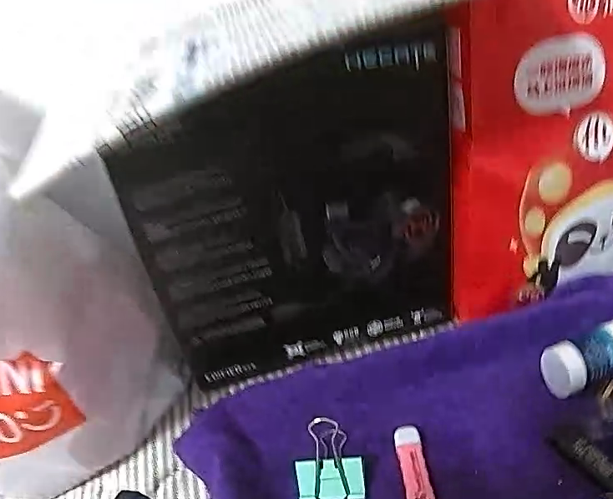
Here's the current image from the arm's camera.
(1) Say the depth of the spot at pixel <569, 250>. Use mm. A rough figure will do.
Solution: 348 millimetres
(2) How distant is the spot at pixel <523, 254> from the spot at pixel <302, 146>? Use mm. A rough figure will do.
Solution: 175 millimetres
(3) Distance, the spot at pixel <254, 62> to the spot at pixel <431, 386>? Use mm. A rough figure will do.
Solution: 246 millimetres
(4) Is the gap between the camera and the spot at pixel <43, 475> smaller than 200 millimetres? Write 1 for yes and 0 for no.
Solution: 0
(5) Which one is closer up, the spot at pixel <431, 386> or the spot at pixel <254, 62>?
Solution: the spot at pixel <254, 62>
(6) Roughly how far is the spot at pixel <43, 475> from the spot at pixel <361, 430> in the actual scene? Use mm. A rough figure will do.
Solution: 227 millimetres
(7) does the spot at pixel <523, 254> exceed 580 millimetres in distance from the camera
Write 1 for yes and 0 for no.
Solution: 0
